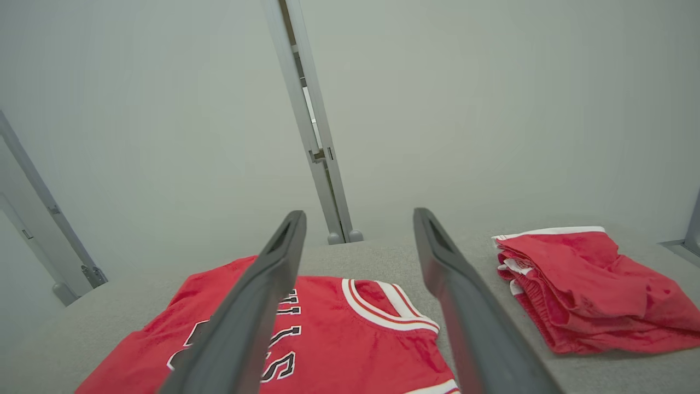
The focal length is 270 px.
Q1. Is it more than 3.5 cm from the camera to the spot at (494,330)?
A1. Yes.

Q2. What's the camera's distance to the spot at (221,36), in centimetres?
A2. 66.0

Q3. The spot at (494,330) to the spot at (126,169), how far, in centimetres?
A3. 107.2

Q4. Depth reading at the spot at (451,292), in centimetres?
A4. 7.3

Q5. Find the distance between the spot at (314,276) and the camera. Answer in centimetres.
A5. 42.6

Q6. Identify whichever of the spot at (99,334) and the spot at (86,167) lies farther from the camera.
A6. spot at (86,167)

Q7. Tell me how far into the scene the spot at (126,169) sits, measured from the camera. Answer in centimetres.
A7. 83.6

